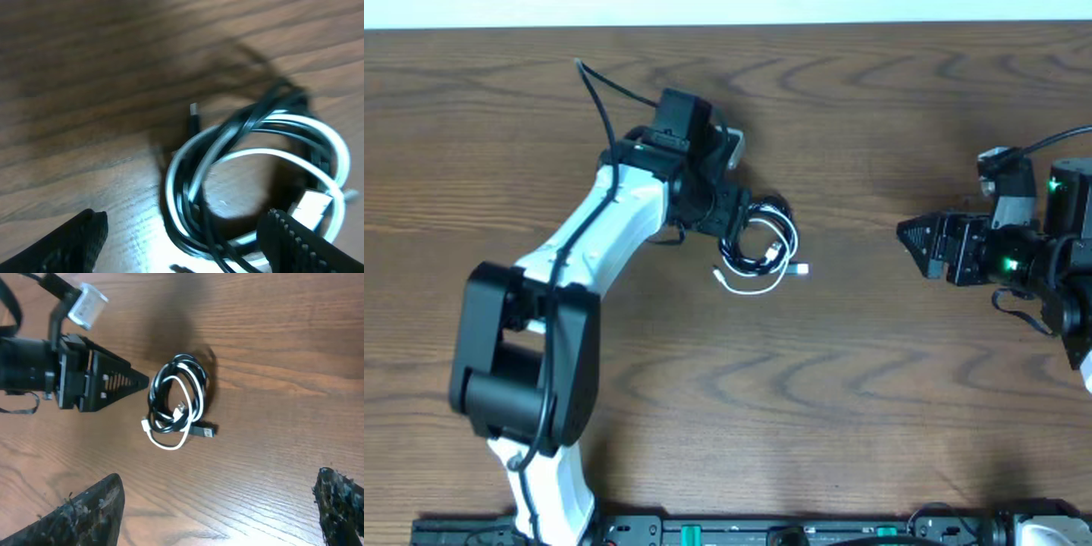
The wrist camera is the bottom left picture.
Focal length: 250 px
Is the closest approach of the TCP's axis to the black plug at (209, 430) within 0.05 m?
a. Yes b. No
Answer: b. No
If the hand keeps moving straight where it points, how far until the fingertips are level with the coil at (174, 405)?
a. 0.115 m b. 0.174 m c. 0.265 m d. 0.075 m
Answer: c. 0.265 m
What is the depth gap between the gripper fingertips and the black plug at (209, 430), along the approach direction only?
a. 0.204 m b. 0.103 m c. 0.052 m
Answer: a. 0.204 m
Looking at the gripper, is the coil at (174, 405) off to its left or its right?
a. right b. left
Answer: b. left
